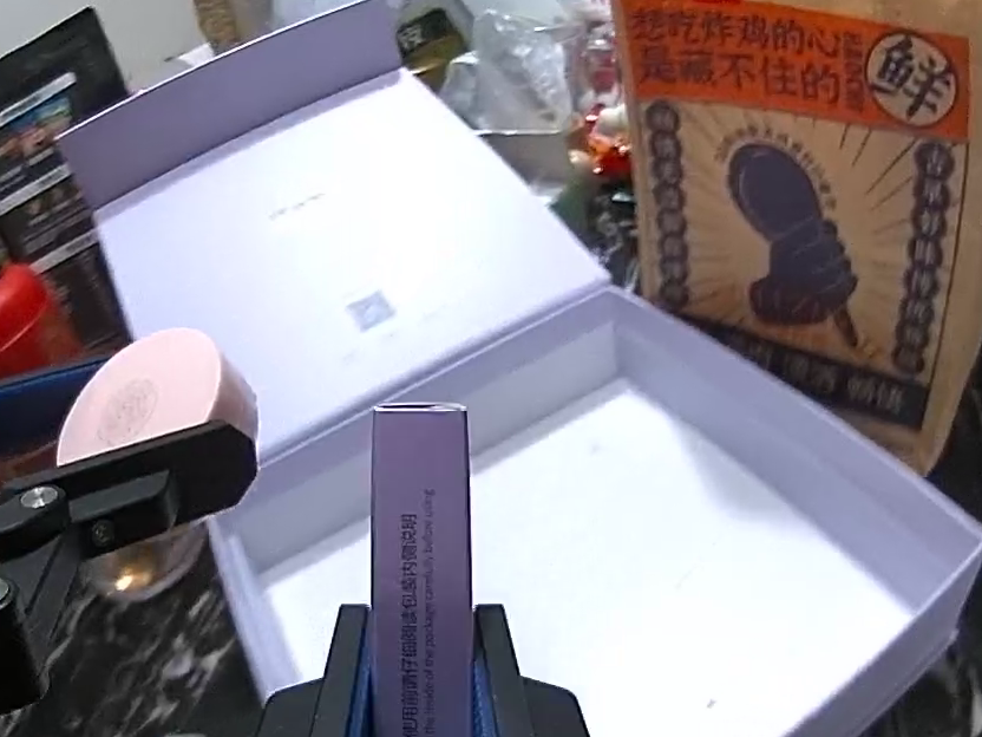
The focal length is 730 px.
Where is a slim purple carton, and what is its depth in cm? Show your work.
Pixel: (419, 578)
Edges: (374, 685), (472, 684)
Apparent span = √((472 − 374)² + (685 − 684)²) = 98 px
Physical span ≈ 1.4 cm
Distance = focal length × physical span ÷ apparent span = 730 × 1.4 ÷ 98 = 10.4 cm
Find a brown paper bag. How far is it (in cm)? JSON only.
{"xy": [812, 60], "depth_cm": 20.2}
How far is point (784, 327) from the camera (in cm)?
28.0
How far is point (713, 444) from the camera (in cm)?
31.7
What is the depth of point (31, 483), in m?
0.116
